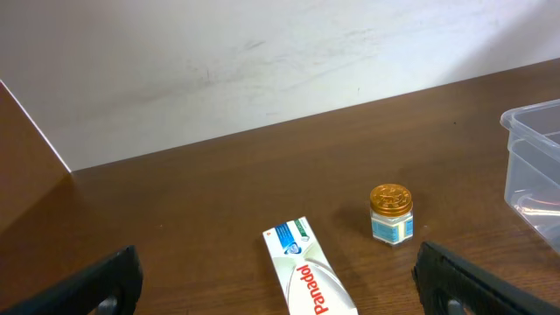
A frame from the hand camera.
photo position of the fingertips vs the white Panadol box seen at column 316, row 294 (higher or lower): higher
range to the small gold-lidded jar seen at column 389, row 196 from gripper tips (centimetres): 21.2
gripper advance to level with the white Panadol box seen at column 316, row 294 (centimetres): 9.0
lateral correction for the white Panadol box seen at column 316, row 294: right
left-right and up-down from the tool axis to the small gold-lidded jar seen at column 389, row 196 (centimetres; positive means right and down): 10.7, 8.3
